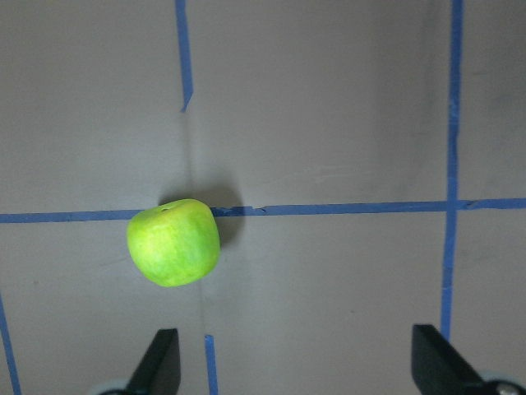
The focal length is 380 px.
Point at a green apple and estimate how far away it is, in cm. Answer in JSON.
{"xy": [173, 236], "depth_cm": 32.0}
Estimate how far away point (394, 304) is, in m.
0.388
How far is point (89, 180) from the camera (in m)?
0.388
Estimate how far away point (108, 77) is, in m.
0.364
